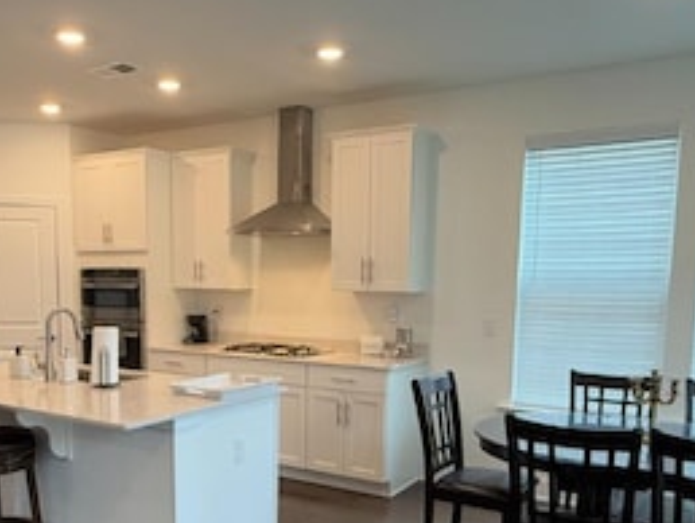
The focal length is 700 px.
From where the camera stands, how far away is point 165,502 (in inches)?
112

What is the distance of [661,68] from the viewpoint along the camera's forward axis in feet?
14.9

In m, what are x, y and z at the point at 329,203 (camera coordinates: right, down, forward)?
(-0.16, -0.39, 5.37)

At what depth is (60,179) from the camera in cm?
601

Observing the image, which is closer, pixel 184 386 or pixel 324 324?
pixel 184 386

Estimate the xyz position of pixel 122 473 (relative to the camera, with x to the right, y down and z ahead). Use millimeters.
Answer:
(-1021, 962, 2966)

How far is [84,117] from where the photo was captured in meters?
5.86

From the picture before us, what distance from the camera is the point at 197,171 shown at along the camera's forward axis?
5848 millimetres

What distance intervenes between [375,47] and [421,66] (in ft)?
1.60

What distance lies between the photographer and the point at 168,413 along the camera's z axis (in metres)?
2.74

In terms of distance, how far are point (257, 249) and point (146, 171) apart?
42.7 inches

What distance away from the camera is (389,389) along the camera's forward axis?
4668mm

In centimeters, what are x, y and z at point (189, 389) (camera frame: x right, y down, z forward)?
(-75, 62, 319)

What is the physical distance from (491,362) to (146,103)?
10.5 ft

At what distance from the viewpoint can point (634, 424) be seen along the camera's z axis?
3420 mm

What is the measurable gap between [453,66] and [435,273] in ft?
4.57

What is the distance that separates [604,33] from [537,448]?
236cm

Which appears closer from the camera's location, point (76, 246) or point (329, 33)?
point (329, 33)

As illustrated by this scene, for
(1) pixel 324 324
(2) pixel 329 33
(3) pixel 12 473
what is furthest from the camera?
(1) pixel 324 324

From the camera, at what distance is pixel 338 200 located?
5.16m

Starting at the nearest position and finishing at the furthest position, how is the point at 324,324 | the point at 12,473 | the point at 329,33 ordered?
the point at 12,473 < the point at 329,33 < the point at 324,324

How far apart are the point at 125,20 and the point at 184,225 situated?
239 centimetres
